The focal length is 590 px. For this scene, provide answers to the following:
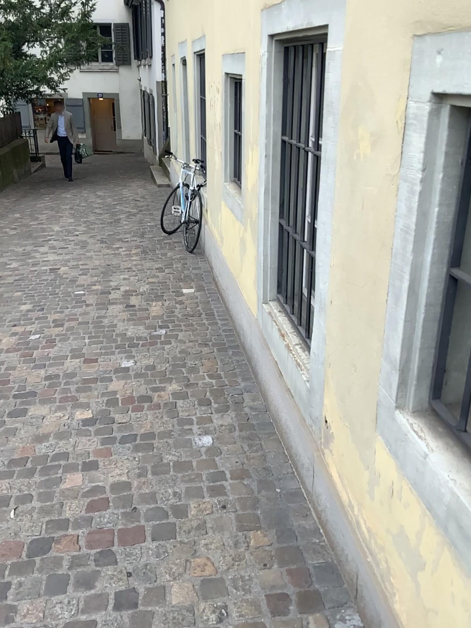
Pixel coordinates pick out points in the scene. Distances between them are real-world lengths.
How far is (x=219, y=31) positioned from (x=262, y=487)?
3542 mm

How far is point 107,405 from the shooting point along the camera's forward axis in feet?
10.6

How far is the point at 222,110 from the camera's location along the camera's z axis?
15.2 ft

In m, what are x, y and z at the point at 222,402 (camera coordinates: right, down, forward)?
(-0.07, 0.48, 3.21)

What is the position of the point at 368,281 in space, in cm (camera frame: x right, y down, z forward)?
(38, -9, 171)

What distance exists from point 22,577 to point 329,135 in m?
1.80

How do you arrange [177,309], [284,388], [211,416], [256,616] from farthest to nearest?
1. [177,309]
2. [211,416]
3. [284,388]
4. [256,616]

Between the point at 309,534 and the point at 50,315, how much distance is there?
3.08 metres

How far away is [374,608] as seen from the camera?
70.0 inches

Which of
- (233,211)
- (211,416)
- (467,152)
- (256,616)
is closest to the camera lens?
(467,152)

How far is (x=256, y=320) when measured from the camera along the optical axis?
3.42 m

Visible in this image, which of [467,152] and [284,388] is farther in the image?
[284,388]

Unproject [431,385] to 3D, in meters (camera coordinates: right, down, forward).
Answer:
(0.51, 0.19, 1.56)

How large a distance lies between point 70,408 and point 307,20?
2234 mm

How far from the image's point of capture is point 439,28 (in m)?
1.19

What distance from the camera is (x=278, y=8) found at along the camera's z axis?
8.07ft

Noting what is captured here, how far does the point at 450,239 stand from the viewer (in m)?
1.37

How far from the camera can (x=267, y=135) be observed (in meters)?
3.02

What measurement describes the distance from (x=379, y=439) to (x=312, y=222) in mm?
869

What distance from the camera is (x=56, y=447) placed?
9.30ft

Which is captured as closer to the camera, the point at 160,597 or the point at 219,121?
the point at 160,597

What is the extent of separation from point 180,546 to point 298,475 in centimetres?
62

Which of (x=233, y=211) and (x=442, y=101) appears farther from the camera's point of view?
(x=233, y=211)
